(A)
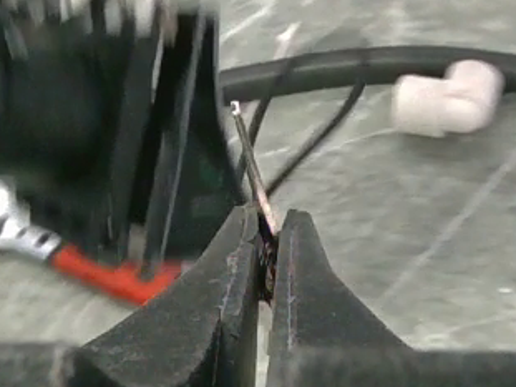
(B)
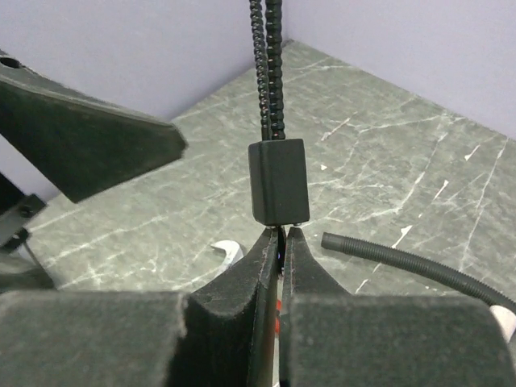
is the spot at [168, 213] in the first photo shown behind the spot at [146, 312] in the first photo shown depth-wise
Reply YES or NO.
YES.

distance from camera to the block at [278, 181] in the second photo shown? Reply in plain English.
Roughly 12.7 cm from the viewpoint.

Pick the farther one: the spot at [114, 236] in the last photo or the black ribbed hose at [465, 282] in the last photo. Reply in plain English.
Probably the spot at [114, 236] in the last photo.

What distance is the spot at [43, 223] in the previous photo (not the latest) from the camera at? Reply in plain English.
It's roughly 27.8 cm from the lens.

